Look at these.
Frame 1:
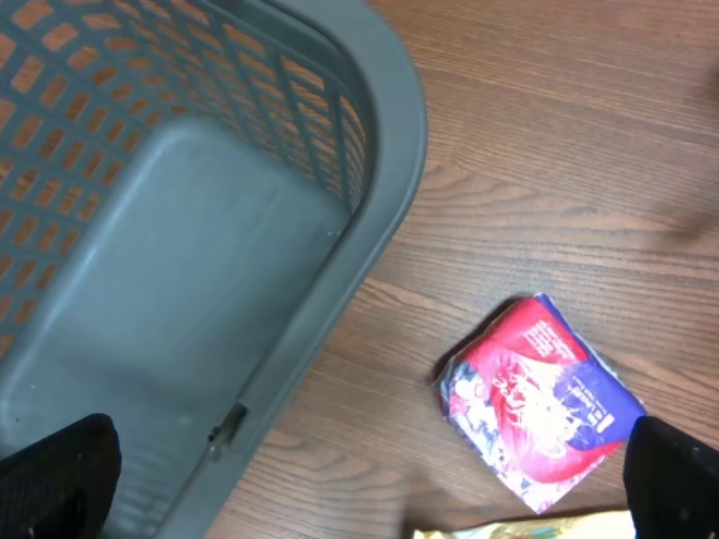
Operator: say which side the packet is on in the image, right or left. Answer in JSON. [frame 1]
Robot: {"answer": "right"}
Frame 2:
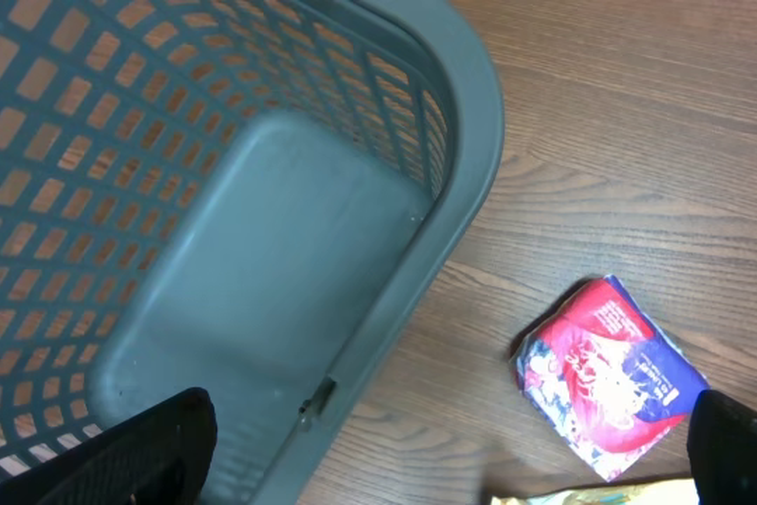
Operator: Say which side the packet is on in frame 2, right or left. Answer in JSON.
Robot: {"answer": "right"}
